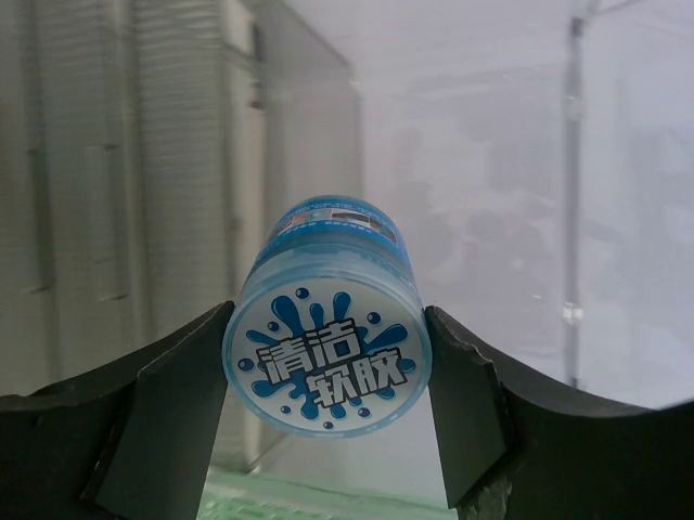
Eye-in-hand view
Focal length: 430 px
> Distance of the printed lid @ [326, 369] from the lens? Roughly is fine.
13 centimeters
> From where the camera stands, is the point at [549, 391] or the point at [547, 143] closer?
the point at [549, 391]
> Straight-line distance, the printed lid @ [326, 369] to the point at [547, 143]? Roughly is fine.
35 centimeters
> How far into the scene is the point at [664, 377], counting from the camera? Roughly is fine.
38 centimeters
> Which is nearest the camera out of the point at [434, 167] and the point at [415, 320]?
the point at [415, 320]
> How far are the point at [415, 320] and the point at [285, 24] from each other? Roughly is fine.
32 centimeters
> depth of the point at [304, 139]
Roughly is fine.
36 centimeters
